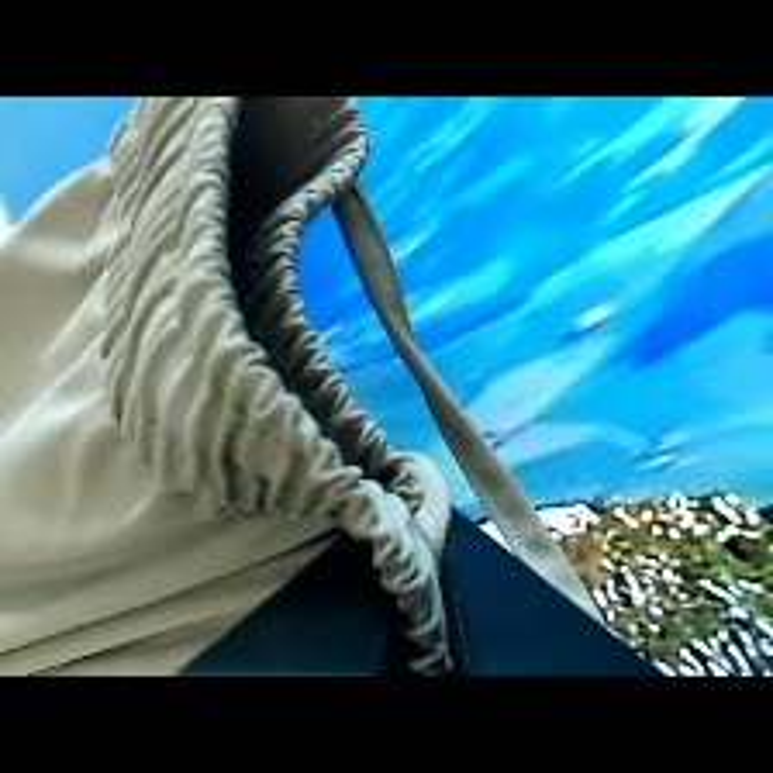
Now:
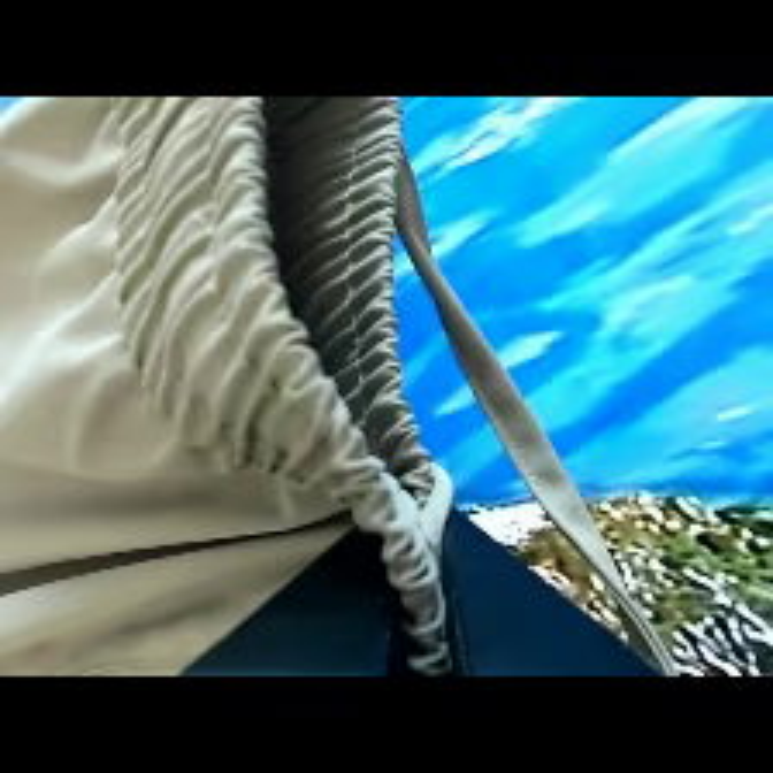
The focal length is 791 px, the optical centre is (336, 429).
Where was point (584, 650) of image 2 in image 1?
on the gripper
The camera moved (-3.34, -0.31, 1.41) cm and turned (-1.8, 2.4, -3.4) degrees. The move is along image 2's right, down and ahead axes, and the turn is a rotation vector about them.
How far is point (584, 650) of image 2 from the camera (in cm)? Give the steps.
In image 1: it moves with the camera, so can't triangulate
Depth ≈ 10.2 cm
